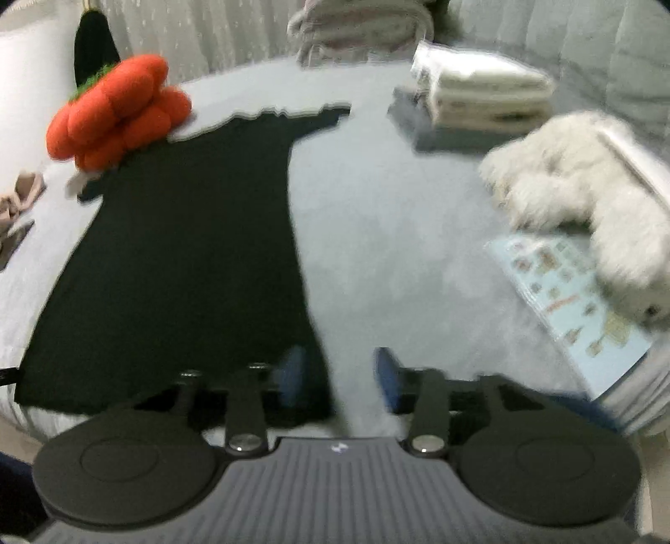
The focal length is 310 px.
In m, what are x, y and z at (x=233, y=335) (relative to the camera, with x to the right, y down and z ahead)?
(-0.083, 0.046, 0.233)

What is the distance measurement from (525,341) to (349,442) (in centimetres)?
18.4

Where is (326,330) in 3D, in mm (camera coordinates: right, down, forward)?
(-9, 39, 226)

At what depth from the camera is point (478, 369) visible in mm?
183

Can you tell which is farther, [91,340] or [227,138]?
[227,138]

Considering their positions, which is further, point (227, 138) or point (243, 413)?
point (227, 138)

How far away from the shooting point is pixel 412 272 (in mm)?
252

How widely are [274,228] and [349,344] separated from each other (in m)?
0.160

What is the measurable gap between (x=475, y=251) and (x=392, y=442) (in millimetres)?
233

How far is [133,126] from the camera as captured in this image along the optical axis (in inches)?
22.07

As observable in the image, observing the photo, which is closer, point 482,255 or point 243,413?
point 243,413

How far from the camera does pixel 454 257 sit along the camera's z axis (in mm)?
257

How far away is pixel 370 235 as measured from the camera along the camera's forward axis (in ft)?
0.952

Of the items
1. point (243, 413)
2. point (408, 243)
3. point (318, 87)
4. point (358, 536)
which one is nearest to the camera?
point (358, 536)

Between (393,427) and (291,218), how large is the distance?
233mm

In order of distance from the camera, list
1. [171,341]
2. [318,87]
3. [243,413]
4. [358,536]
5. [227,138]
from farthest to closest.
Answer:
[318,87] > [227,138] > [171,341] > [243,413] > [358,536]

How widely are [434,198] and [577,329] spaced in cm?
20.1

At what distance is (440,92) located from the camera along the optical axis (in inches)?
12.83

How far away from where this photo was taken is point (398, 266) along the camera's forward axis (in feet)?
0.848

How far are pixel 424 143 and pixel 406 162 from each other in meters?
0.042

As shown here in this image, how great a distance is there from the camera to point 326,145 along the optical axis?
441 mm

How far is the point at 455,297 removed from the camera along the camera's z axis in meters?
0.228

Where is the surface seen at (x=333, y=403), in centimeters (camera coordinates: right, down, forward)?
(-0.3, 8.0, 18.7)
